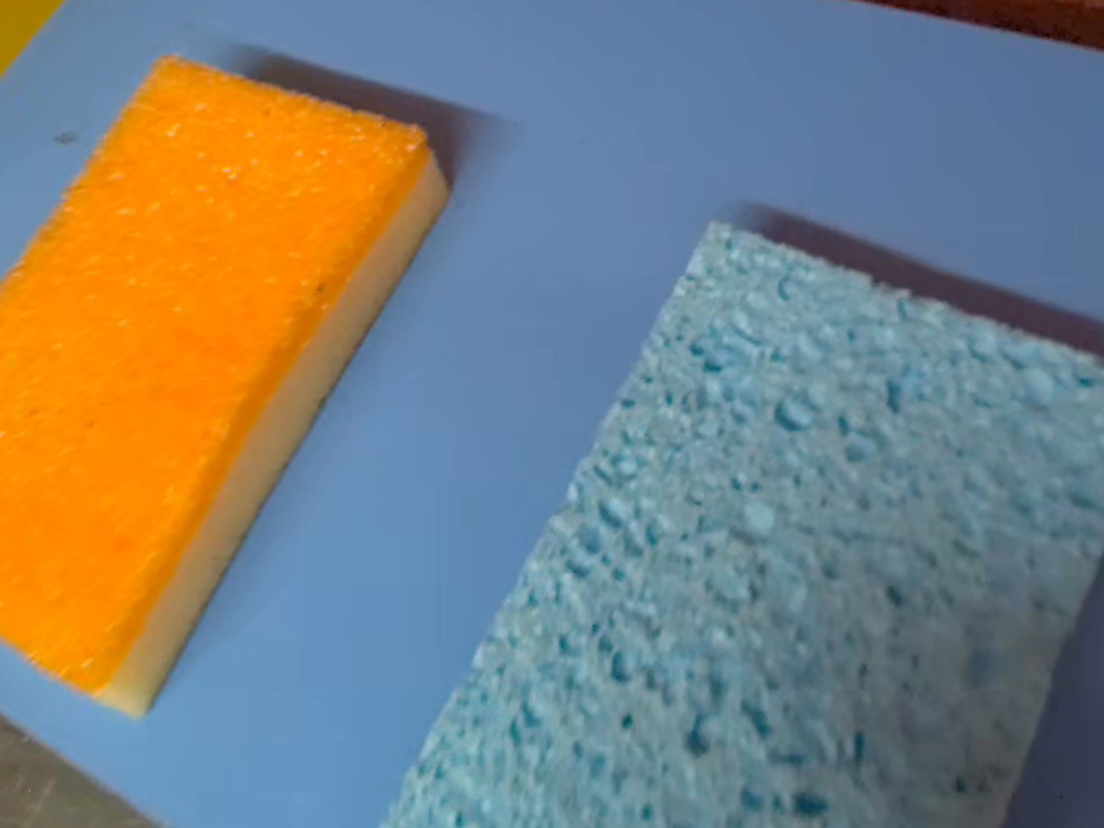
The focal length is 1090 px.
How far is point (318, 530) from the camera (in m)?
0.20
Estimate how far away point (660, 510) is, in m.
0.17
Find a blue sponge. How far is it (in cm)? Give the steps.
Location: (717, 770)
Endpoints: (495, 623), (1004, 811)
Size in pixels = √((1004 − 495)² + (811 − 623)²) = 543 px
Actual size ≈ 7.4 cm
Distance = focal length × actual size / size in pixels = 1090 × 7.4 / 543 = 14.9 cm
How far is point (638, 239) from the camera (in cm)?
21.7
